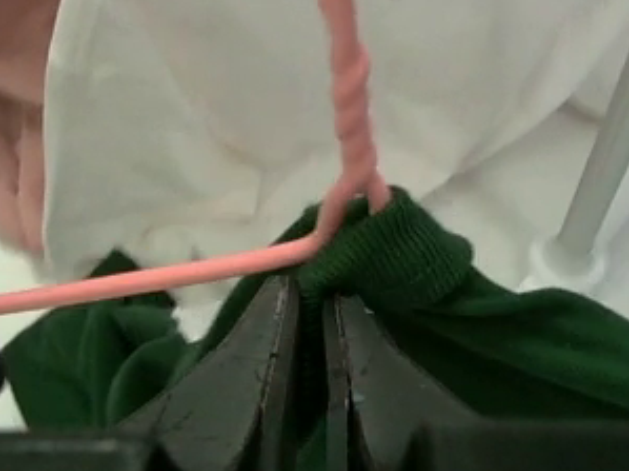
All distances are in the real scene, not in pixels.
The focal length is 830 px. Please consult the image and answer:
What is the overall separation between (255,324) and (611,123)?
400 millimetres

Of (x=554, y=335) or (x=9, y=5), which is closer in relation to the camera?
(x=554, y=335)

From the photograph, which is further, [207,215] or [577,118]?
[577,118]

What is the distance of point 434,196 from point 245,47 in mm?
236

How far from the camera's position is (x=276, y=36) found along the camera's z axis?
0.475m

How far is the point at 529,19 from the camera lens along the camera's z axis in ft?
1.743

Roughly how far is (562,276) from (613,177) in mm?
107

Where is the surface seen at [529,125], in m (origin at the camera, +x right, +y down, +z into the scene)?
(0.162, -0.084, 0.623)

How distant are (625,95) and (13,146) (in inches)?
17.69

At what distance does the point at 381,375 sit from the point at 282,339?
1.8cm

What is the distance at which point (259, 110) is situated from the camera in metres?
0.538

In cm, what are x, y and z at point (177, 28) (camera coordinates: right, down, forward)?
(-7.4, -11.2, 44.0)

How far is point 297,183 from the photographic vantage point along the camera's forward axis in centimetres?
62.5

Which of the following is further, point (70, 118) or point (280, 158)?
point (280, 158)

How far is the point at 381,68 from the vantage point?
21.02 inches

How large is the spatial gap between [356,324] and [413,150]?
1.668ft

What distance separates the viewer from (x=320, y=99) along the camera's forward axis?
55.2 cm

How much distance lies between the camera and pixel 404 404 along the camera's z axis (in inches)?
3.46

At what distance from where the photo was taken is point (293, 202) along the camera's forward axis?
2.033 ft

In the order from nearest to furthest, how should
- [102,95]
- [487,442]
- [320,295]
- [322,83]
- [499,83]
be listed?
[487,442] → [320,295] → [102,95] → [322,83] → [499,83]

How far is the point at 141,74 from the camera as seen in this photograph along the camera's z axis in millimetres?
452

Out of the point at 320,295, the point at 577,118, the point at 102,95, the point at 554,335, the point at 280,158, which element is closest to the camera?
the point at 320,295

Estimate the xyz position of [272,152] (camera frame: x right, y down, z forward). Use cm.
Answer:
(-3.1, -6.2, 60.7)
